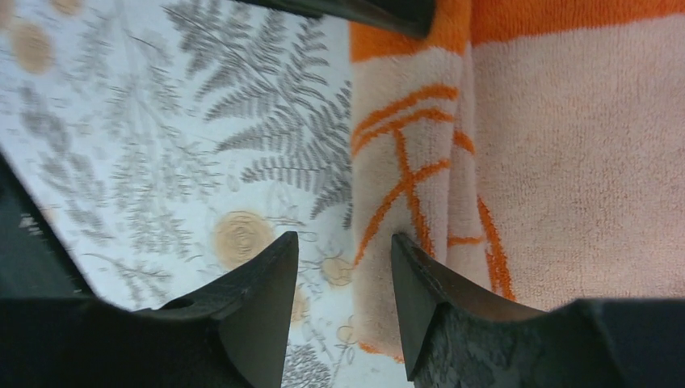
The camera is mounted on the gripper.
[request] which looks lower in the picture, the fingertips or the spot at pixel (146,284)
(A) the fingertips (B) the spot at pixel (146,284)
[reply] B
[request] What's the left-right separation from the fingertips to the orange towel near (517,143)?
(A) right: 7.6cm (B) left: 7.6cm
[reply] A
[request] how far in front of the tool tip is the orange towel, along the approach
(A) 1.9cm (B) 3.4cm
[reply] B
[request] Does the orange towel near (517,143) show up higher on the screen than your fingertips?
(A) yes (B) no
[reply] A
